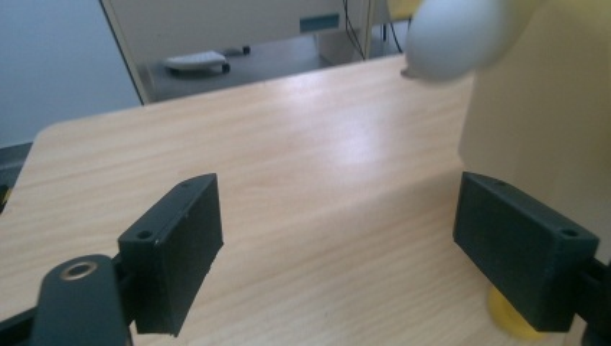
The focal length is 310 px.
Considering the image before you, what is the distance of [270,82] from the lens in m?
0.50

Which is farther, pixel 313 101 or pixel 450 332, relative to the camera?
pixel 313 101

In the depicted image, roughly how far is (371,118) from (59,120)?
1460mm

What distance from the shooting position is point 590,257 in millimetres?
63

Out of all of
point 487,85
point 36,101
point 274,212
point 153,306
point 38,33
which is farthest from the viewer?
point 36,101

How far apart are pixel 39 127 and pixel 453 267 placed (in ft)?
5.41

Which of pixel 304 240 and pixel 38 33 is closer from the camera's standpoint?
pixel 304 240

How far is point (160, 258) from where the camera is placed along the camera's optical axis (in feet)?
0.21

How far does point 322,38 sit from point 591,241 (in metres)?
2.21

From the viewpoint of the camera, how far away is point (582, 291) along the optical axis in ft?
0.21

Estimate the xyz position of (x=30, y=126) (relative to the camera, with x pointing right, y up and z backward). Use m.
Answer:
(-1.140, 0.192, -1.287)

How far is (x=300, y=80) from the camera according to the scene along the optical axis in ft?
1.66

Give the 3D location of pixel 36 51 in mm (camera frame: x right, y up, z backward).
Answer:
(-996, 450, -1150)

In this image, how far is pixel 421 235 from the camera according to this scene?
0.864 ft

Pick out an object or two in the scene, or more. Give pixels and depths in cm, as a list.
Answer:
- yellow bag (532, 130): 15.8 cm

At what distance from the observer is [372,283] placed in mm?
231

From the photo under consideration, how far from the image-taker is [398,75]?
51.5 cm

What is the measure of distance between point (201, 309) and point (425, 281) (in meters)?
0.16
